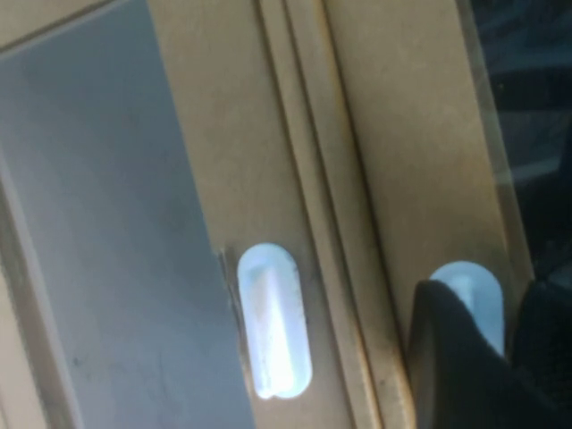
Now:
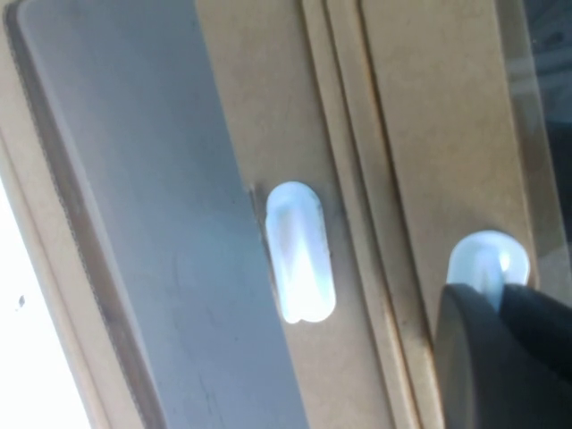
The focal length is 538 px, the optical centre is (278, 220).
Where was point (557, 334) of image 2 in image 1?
on the gripper
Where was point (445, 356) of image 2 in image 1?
on the gripper
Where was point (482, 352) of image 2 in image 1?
on the gripper
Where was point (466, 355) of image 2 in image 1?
on the gripper
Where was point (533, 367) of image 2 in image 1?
on the gripper
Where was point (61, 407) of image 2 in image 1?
out of view
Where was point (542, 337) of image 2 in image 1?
on the gripper
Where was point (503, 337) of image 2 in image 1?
on the gripper
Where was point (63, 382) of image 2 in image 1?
out of view
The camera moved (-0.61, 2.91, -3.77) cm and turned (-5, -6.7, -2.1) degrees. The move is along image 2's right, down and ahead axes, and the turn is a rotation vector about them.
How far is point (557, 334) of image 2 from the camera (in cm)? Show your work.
In image 1: it moves with the camera, so can't triangulate
Estimated depth ≈ 9.1 cm
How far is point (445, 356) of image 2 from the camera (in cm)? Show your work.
In image 1: it moves with the camera, so can't triangulate
Estimated depth ≈ 11.8 cm
